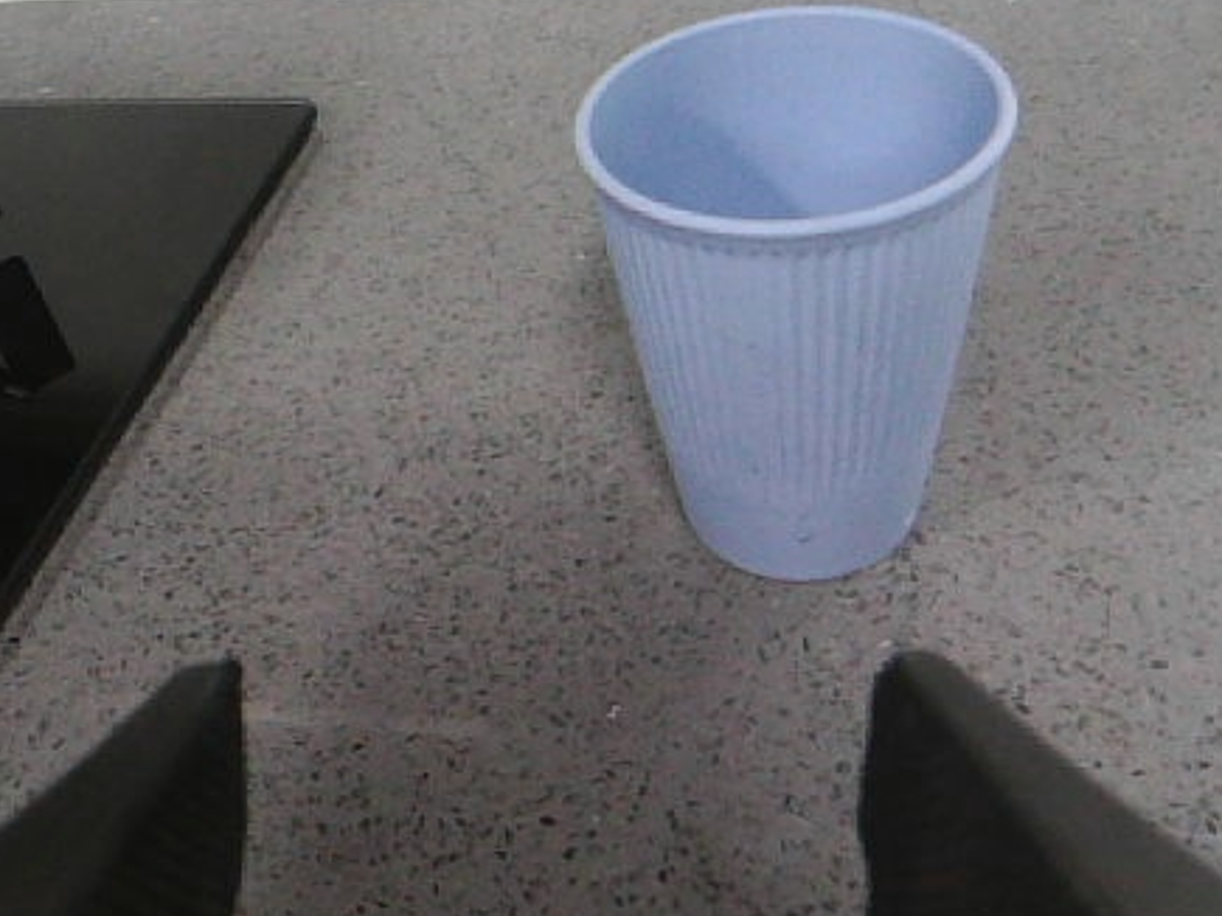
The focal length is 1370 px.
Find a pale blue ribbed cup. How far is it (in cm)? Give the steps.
Position in the image: (790, 161)
Edges: (696, 529), (824, 8)
Size in the image = √((824 − 696)² + (529 − 8)²) = 536 px
Physical size ≈ 11.8 cm
Depth = focal length × physical size / size in the image = 1370 × 11.8 / 536 = 30.2 cm
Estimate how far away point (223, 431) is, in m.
0.383
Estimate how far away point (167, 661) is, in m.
0.321
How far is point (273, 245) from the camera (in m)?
0.452
